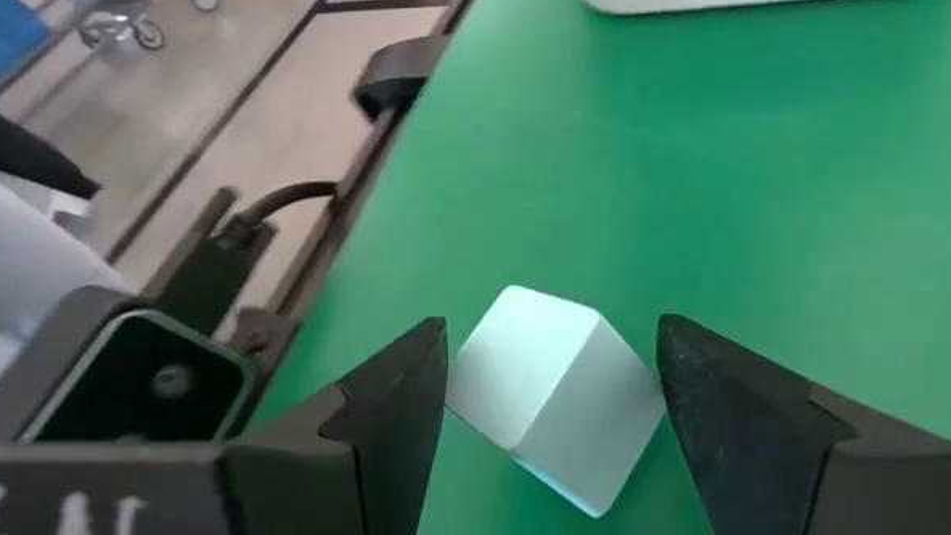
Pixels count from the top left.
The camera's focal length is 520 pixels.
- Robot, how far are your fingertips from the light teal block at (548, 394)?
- About 2.0 cm.
